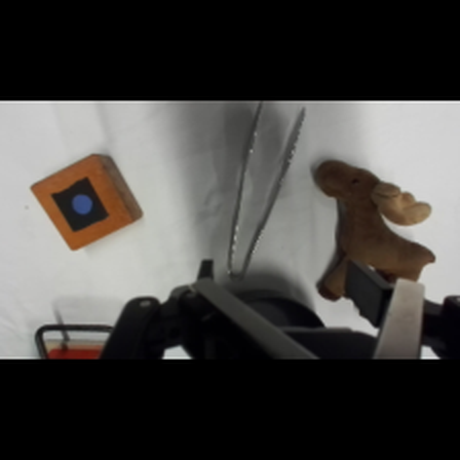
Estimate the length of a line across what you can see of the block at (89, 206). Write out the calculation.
Actual span ≈ 8.7 cm
Opposite edges: (69, 166), (103, 234)
Apparent span = √((103 - 69)² + (234 - 166)²) = 76 px
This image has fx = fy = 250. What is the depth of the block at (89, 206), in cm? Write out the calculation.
Depth = focal length × actual span / apparent span = 250 × 8.7 / 76 = 28.6 cm
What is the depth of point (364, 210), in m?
0.304
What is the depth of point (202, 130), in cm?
32.2
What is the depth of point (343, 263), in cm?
34.1
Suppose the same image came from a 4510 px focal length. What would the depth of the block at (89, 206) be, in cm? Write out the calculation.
Depth = focal length × actual span / apparent span = 4510 × 8.7 / 76 = 516.3 cm
